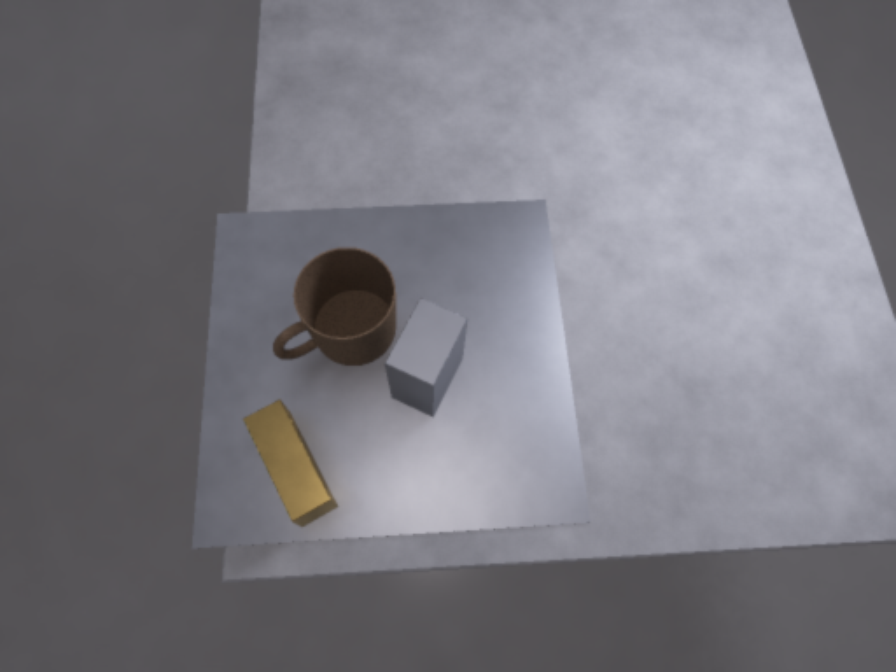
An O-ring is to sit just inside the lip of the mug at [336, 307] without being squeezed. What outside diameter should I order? 85 millimetres
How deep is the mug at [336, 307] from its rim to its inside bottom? 78 millimetres
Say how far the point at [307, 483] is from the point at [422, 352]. 146 millimetres
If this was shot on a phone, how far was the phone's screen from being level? 22 deg
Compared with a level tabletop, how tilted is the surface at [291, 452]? 0 deg
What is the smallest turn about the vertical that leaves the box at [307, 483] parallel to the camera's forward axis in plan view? 33 deg
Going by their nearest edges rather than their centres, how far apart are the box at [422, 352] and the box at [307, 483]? 88 millimetres
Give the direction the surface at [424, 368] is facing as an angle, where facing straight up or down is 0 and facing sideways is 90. 1 deg
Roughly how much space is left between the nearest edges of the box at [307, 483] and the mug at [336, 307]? 40 millimetres
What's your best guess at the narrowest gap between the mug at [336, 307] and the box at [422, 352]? 21 millimetres
